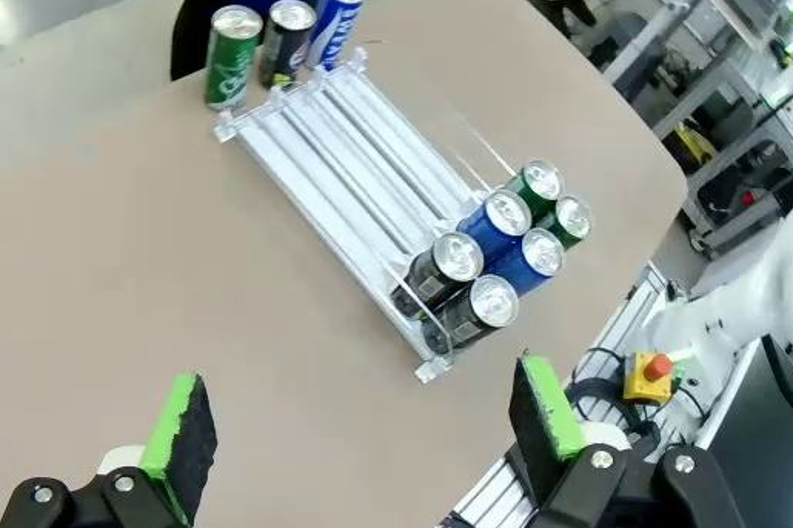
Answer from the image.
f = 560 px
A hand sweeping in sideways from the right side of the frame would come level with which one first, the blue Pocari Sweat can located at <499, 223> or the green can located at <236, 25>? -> The blue Pocari Sweat can.
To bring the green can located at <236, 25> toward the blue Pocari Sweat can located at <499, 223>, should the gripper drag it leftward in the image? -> No.
